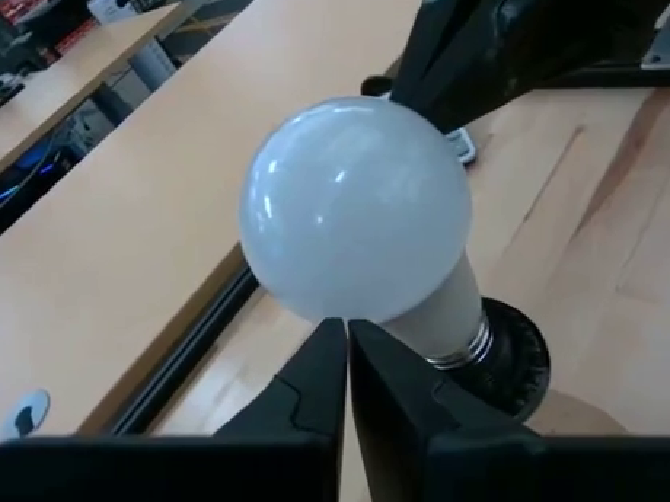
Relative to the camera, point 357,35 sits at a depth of 90.6 cm.
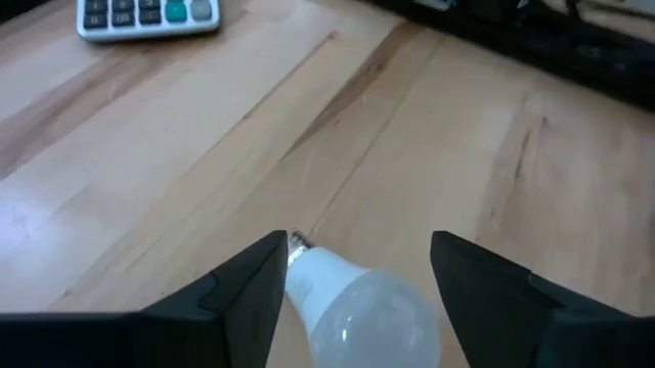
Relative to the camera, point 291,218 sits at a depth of 20.9 cm.
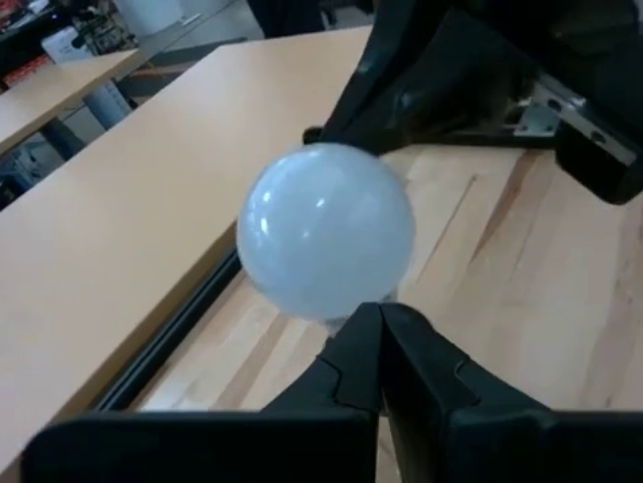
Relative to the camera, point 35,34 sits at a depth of 249.1 cm.
